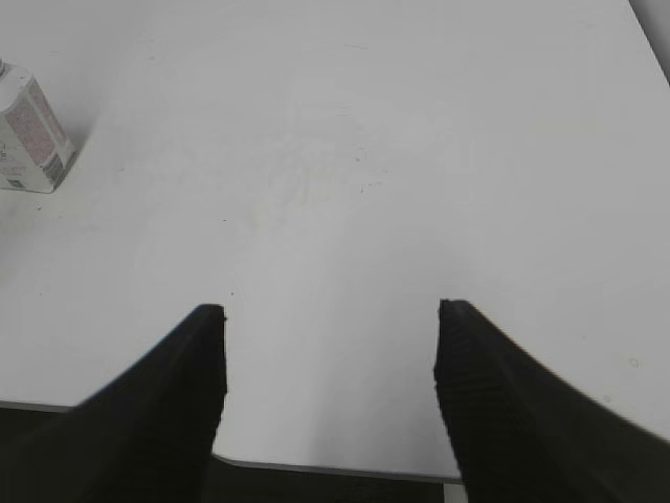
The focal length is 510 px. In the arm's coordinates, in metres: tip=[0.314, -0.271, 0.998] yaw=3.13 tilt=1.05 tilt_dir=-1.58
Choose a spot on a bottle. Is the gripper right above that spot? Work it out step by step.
Bottle: at (36, 147)
Going straight down, the gripper lands at: (330, 497)
Error right in the image ≈ -0.223 m
Error up in the image ≈ 0.239 m
Image right, in the arm's axes = (cos(yaw), sin(yaw)) = (cos(3.13), sin(3.13)) = (-1.000, 0.012)
Image up, in the arm's axes = (-sin(yaw), cos(yaw)) = (-0.012, -1.000)
Move = error right · image right + error up · image up = -0.223 · (-1.000, 0.012) + 0.239 · (-0.012, -1.000) = (0.220, -0.242) m
Target = tip + move = (0.314, -0.271) + (0.220, -0.242) = (0.534, -0.513) m
Distance to move = √(0.220² + (-0.242)²) = 0.327 m
Lined up (within 0.02 m)? 0.327 ≥ 0.02, so no
